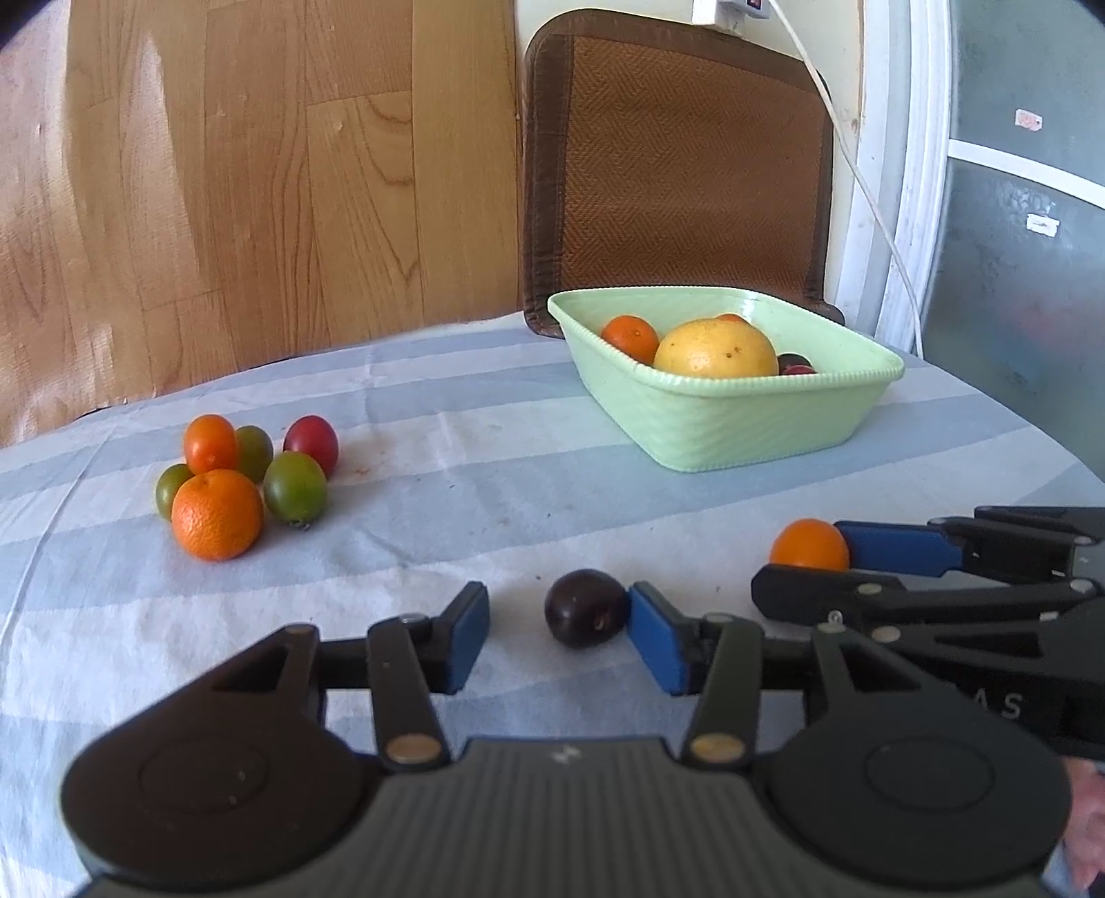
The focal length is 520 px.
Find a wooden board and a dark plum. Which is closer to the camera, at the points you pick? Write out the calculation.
Wooden board: pixel (277, 153), depth ≈ 31.1 cm
Dark plum: pixel (585, 608), depth ≈ 14.6 cm
Depths: 14.6 < 31.1
Closer to the camera: dark plum
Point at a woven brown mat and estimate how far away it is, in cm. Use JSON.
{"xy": [677, 166], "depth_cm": 42.5}
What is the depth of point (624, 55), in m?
0.334
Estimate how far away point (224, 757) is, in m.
0.049
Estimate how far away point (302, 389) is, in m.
0.334
